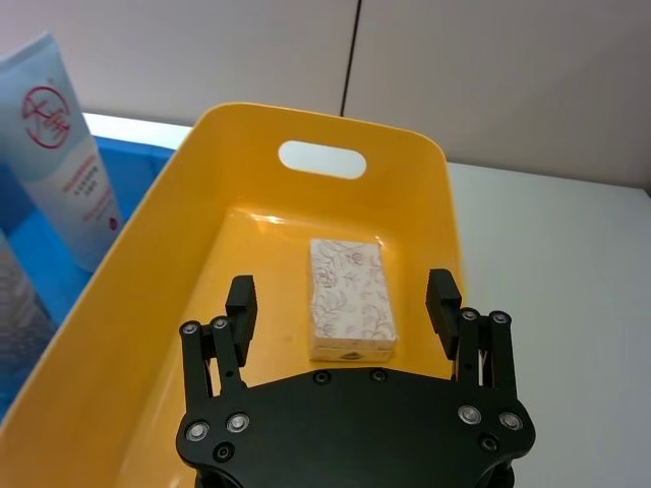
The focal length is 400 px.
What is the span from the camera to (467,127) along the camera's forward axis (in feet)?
1.708

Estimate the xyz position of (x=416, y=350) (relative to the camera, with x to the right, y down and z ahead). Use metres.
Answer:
(0.068, 0.083, 0.306)

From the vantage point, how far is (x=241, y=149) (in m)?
0.365

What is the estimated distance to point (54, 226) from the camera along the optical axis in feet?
0.951

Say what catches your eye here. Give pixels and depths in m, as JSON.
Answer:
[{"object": "carton", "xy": [351, 300], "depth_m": 0.326}]

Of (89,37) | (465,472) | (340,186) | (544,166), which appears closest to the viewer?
(465,472)

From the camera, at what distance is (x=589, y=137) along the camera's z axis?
1.692 ft

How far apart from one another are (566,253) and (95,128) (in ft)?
1.926

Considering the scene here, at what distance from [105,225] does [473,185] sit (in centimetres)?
42.9

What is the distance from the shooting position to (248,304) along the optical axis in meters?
0.167

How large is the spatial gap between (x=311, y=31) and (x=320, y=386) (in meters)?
0.426

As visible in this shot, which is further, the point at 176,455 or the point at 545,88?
the point at 545,88

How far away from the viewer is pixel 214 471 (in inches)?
3.81

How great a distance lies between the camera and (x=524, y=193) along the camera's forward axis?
526mm

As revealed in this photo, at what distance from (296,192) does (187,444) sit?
315mm

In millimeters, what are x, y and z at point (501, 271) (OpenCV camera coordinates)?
(187, 32, 427)

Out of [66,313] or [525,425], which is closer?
[525,425]

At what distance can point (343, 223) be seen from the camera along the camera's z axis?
0.419m
